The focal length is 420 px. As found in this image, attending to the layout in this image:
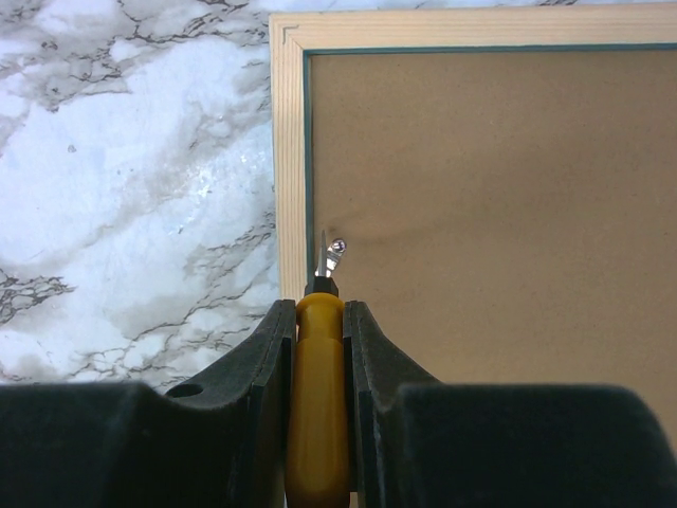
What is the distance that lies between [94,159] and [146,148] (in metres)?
0.03

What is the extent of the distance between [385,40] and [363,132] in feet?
0.13

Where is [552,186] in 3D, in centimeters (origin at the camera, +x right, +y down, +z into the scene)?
(10.0, -3.3, 19.6)

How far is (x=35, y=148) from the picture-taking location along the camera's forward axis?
0.730 ft

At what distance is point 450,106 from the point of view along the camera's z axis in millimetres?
191

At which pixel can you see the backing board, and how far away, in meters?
(487, 212), 0.203 meters

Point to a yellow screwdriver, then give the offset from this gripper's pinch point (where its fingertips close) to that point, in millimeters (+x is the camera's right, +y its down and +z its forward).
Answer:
(318,414), offset (1, 16, -55)

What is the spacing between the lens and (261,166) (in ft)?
0.70

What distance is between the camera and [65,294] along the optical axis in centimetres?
24.6

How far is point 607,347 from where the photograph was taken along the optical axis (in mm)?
213

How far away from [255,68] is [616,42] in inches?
6.28

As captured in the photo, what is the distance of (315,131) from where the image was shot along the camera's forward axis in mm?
202

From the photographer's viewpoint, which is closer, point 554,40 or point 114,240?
point 554,40

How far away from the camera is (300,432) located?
90mm

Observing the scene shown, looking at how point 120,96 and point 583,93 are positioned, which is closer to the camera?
point 583,93

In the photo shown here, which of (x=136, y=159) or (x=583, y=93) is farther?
(x=136, y=159)

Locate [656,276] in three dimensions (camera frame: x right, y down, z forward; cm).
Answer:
(15.5, 1.0, 20.2)

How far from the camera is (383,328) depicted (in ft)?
0.74
